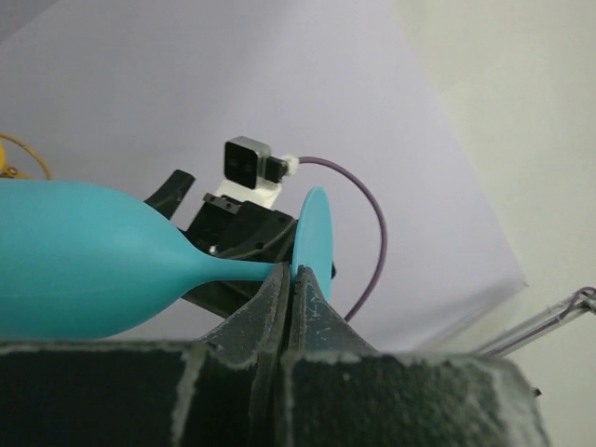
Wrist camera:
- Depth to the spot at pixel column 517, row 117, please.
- 33.8 inches
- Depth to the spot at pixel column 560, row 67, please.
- 33.1 inches
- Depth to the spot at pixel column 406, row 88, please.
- 31.0 inches
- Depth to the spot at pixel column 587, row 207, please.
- 35.6 inches
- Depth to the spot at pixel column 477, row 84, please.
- 33.1 inches
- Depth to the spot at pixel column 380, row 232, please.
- 32.7 inches
